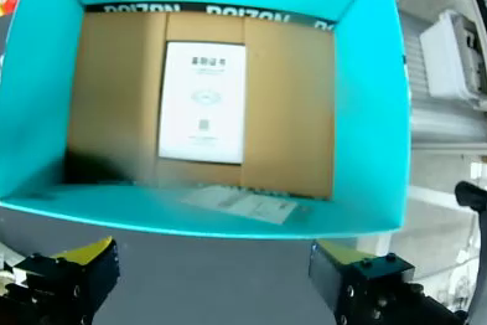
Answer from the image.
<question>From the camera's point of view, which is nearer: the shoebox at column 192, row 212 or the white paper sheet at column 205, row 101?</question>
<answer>The shoebox is the nearer one.</answer>
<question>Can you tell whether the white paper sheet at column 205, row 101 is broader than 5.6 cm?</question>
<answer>yes</answer>
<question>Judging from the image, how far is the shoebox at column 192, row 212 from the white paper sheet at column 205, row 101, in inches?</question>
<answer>Best guess: 6.5 in.</answer>
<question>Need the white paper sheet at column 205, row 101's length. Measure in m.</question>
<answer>I make the white paper sheet at column 205, row 101 about 0.165 m.</answer>
